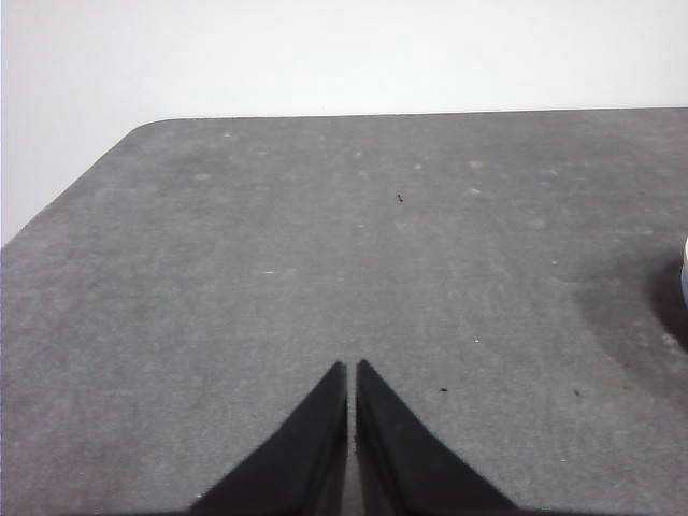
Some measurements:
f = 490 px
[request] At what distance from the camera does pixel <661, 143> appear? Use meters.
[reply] Somewhere near 0.587 meters.
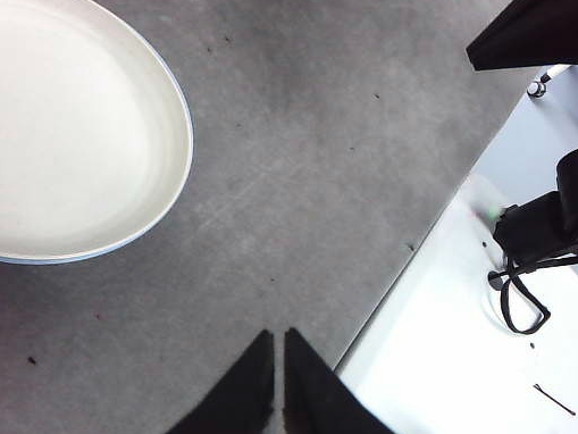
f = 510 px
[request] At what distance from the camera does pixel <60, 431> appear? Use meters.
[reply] Somewhere near 0.285 meters.
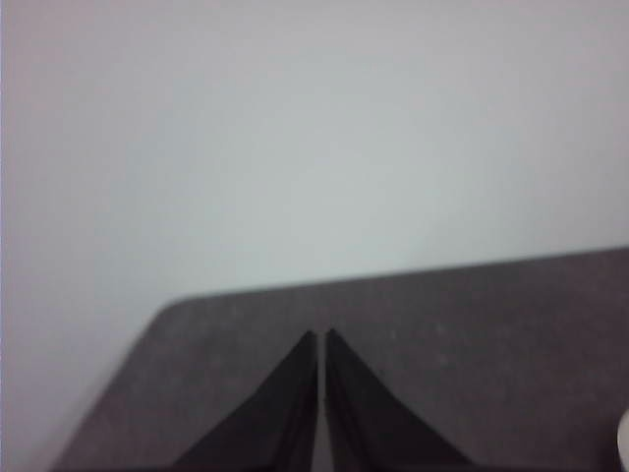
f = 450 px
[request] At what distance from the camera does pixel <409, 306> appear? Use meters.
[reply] Somewhere near 0.672 meters.
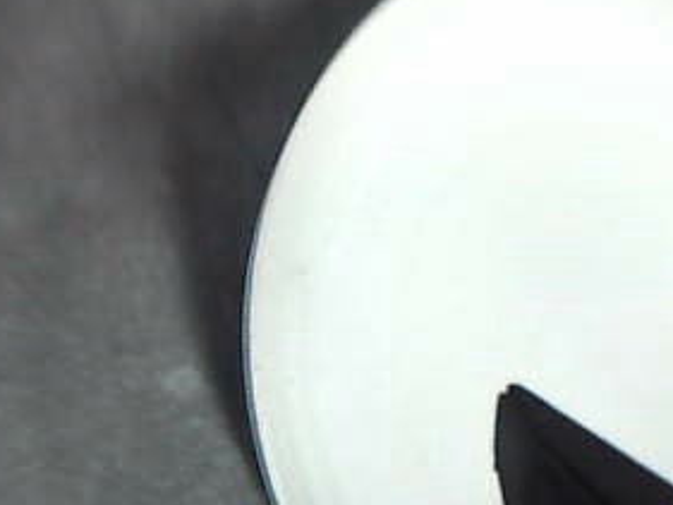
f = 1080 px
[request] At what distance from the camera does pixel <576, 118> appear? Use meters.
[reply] Somewhere near 0.298 meters.
